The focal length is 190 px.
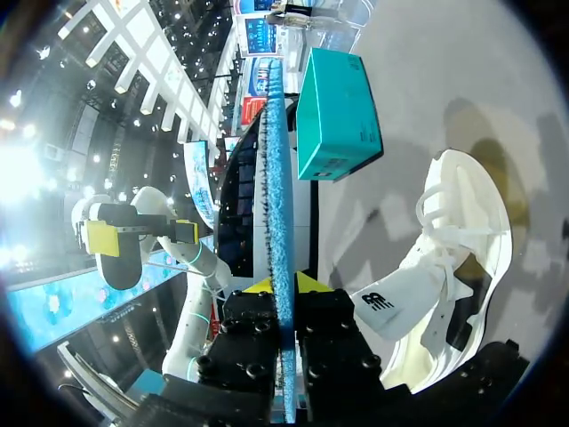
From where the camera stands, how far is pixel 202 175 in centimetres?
584.9

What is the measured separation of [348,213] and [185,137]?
7.008 metres

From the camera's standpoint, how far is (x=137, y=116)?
144.97 inches

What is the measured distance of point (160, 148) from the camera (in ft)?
16.128

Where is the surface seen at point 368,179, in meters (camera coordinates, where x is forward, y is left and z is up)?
(0.432, -0.196, 0.063)

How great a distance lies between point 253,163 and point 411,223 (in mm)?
2650

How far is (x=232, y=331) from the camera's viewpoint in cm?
6.0

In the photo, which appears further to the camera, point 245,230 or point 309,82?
point 245,230

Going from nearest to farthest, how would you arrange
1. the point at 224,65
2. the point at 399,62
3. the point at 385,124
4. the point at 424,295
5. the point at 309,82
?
the point at 424,295, the point at 399,62, the point at 385,124, the point at 309,82, the point at 224,65

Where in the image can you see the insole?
[276, 178]

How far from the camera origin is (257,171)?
2.676m

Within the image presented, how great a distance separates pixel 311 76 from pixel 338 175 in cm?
34.0

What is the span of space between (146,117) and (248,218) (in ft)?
15.940

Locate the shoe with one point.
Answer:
(462, 258)

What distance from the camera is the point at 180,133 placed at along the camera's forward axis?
5.711 m

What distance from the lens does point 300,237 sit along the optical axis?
2650 millimetres

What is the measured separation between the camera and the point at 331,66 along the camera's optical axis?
36.0 centimetres

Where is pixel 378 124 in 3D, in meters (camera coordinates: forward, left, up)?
(0.360, -0.199, 0.178)
